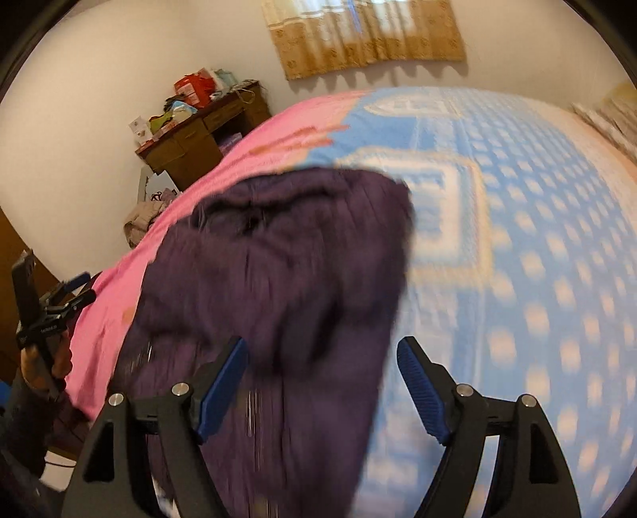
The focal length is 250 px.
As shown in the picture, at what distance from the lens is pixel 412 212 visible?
0.334 meters

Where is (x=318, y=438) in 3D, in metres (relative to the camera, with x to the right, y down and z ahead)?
(-0.002, 0.139, 0.173)

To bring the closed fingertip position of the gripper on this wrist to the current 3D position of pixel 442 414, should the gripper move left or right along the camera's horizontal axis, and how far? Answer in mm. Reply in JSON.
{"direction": "right", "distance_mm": 37}

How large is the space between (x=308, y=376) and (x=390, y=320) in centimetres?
10.0

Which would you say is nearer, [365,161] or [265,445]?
[265,445]

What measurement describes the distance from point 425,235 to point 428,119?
491 millimetres

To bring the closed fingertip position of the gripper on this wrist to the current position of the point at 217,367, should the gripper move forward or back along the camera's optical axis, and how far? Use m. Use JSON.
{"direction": "back", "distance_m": 0.047}

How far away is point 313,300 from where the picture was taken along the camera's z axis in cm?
24.2

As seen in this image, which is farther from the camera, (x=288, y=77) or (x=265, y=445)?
(x=288, y=77)

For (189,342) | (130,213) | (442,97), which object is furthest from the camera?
(130,213)

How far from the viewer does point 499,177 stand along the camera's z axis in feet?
1.071

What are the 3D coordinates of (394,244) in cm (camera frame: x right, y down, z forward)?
(8.6, -3.4, 27.6)

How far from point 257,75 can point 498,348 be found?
102.29 inches

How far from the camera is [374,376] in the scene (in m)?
0.207

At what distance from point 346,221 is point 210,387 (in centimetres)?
26.0

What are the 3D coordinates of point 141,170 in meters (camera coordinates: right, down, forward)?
(-1.491, -0.853, 1.478)

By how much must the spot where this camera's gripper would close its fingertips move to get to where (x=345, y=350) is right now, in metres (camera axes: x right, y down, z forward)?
(0.022, 0.037, 0.096)

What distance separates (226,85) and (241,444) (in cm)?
261.5

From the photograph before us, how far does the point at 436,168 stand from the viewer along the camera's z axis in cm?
38.5

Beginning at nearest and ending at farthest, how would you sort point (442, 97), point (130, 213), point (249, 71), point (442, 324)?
point (442, 324)
point (442, 97)
point (130, 213)
point (249, 71)

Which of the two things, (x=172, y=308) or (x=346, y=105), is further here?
(x=346, y=105)

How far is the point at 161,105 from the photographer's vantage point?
143.2 cm

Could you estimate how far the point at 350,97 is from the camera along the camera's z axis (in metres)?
0.908

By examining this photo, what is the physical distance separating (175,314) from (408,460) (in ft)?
1.100

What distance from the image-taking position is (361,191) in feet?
1.084

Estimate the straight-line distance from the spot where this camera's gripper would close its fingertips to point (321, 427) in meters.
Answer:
0.107

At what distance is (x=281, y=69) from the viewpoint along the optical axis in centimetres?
161.5
